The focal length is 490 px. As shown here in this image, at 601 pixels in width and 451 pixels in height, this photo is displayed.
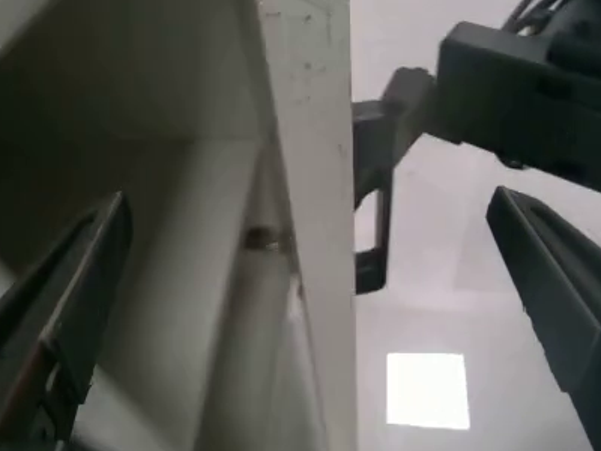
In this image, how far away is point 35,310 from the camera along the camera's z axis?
0.260ft

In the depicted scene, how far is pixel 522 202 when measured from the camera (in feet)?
0.383

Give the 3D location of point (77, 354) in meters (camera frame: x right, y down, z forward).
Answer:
(-0.040, 0.023, 0.085)

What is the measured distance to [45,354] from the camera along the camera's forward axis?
0.074 meters

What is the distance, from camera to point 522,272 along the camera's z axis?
110 millimetres

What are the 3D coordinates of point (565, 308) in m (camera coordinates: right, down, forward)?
(0.049, 0.016, 0.093)

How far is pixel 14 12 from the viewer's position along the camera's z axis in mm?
158

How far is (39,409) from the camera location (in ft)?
0.235

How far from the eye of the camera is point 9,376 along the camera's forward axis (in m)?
0.067

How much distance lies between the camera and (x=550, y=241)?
0.102m

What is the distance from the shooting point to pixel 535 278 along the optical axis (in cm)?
10.4
